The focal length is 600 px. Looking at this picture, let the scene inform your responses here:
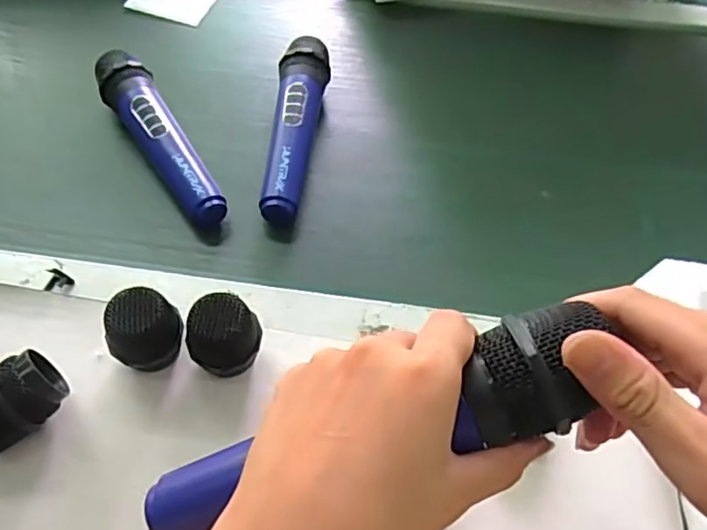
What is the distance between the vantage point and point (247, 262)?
1.577ft

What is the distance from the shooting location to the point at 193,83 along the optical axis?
24.23 inches

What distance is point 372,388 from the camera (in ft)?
0.683

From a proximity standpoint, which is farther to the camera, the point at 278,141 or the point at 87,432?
the point at 278,141

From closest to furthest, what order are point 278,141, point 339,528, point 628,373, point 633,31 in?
point 339,528, point 628,373, point 278,141, point 633,31

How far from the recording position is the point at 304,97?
534 millimetres

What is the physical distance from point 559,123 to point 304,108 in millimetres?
260

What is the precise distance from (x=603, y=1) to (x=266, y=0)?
0.395m

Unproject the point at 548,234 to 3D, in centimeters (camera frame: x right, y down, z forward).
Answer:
(16.2, -2.5, 50.8)

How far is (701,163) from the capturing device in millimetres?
556

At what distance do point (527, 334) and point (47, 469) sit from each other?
11.97 inches

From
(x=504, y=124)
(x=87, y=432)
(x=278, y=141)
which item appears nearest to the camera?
(x=87, y=432)

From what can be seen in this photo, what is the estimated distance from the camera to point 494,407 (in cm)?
22.8

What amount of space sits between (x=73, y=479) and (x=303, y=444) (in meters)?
0.230

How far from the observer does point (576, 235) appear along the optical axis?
0.506 m

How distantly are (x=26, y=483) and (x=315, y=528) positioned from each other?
262 mm

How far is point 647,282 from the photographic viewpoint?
1.352ft

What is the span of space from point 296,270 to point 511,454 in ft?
0.906

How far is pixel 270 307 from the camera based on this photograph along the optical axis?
0.438 meters

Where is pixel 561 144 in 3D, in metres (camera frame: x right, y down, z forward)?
(0.196, -0.114, 0.575)

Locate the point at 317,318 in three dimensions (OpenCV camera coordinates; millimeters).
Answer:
(-27, 39, 437)

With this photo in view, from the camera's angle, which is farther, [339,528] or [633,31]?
[633,31]

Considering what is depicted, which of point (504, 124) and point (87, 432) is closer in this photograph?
point (87, 432)
